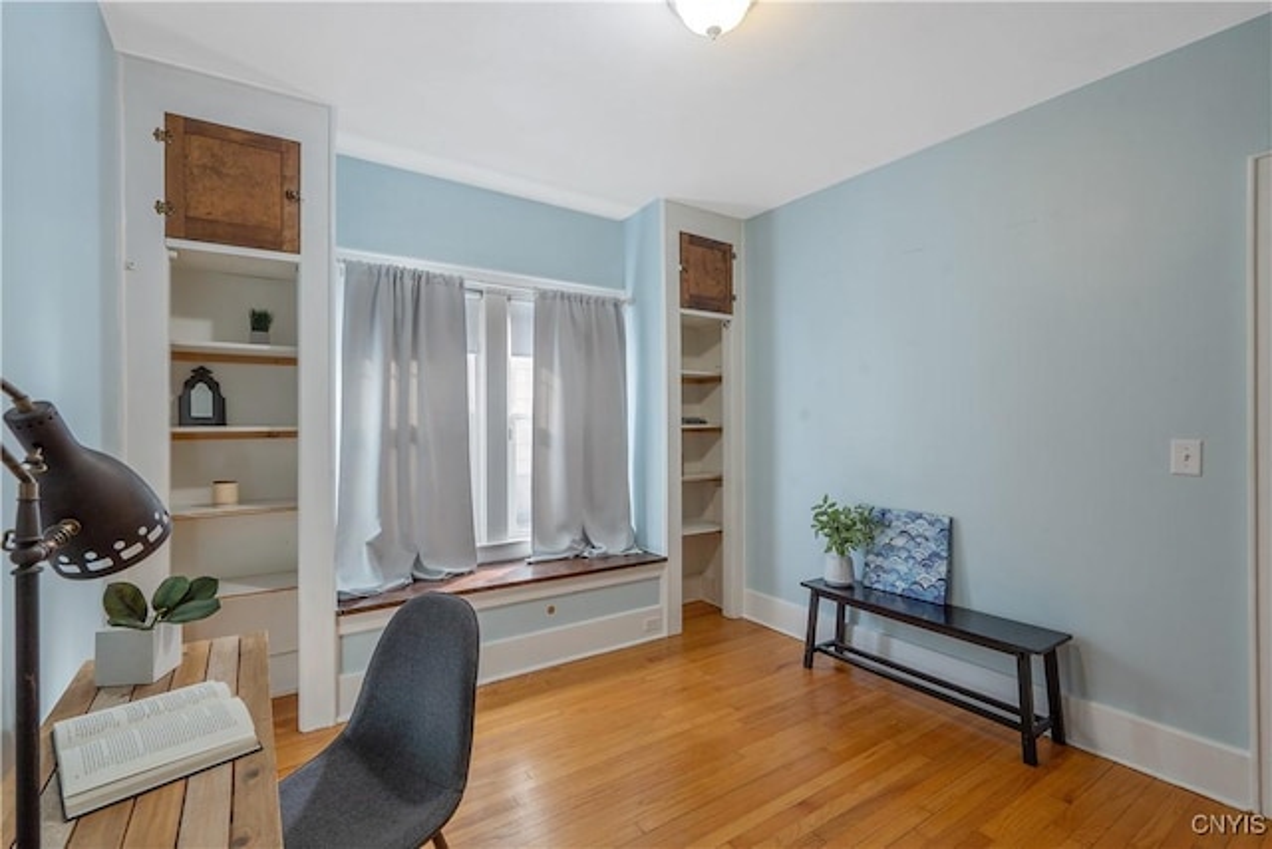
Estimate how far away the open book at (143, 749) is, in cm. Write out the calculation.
Edges: (57, 775), (247, 706)
Physical size ≈ 38.0 cm
Size in the image = √((247 − 57)² + (775 − 706)²) = 202 px
Focal length ≈ 580 px
Distance = focal length × physical size / size in the image = 580 × 38.0 / 202 = 109.1 cm
